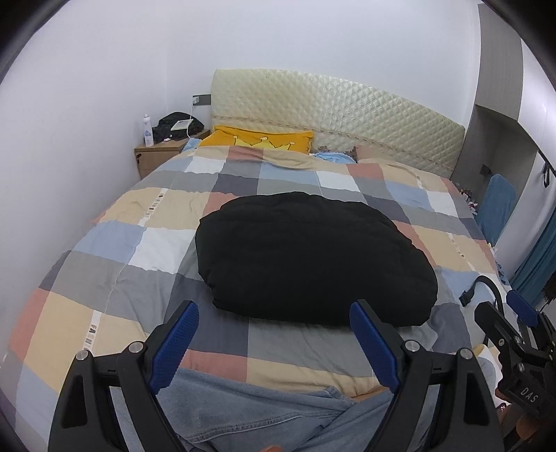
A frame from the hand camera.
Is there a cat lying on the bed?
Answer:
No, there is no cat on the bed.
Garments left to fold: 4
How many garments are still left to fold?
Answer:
4 garments
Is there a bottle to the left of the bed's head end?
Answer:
Yes, a bottle stands on the bedside table there.
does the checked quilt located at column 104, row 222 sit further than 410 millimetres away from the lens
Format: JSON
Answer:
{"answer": true}
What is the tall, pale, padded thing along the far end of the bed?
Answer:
A quilted headboard
